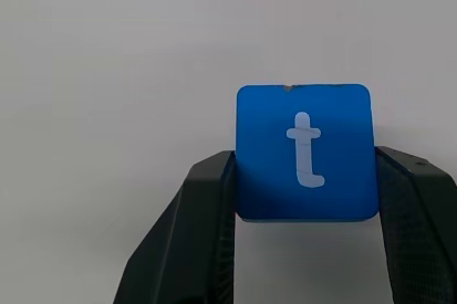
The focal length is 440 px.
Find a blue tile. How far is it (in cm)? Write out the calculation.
Location: (304, 148)
Edges: (236, 153), (374, 153)
Apparent size = 374 - 236 = 138 px
True size ~ 3.0 cm
Distance = focal length * true size / apparent size = 440 * 3.0 / 138 = 9.6 cm
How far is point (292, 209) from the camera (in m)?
0.092
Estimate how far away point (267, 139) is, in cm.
9.6
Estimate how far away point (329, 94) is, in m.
0.099
